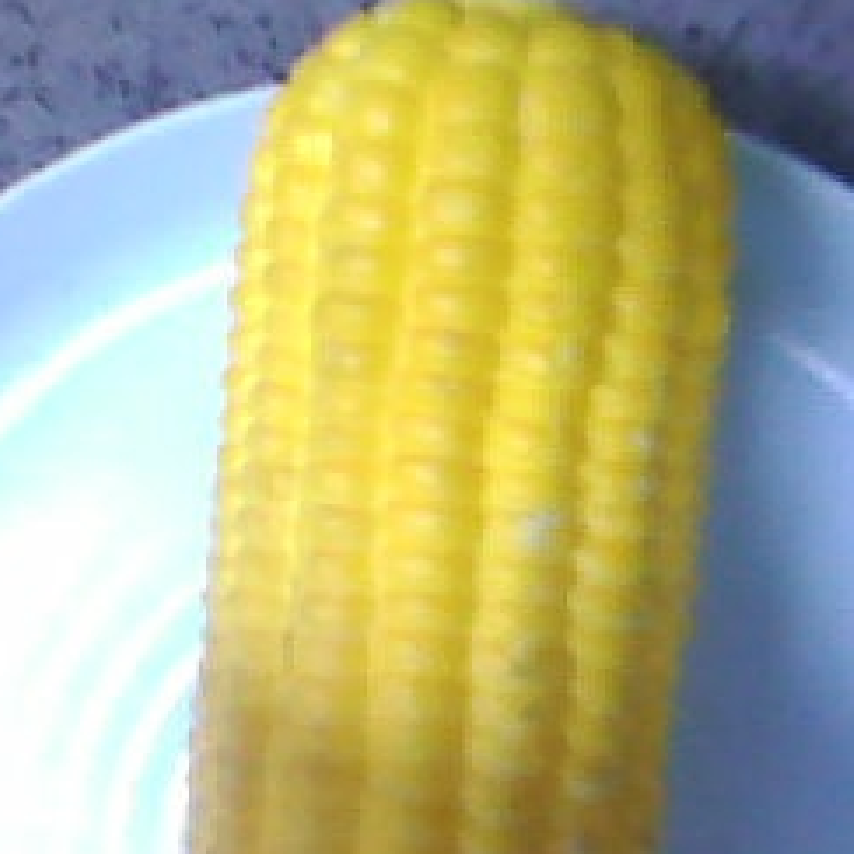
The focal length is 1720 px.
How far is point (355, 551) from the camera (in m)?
0.15
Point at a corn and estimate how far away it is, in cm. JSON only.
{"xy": [488, 211], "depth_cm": 15.0}
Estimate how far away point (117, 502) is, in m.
0.21
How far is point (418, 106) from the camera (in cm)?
15.3
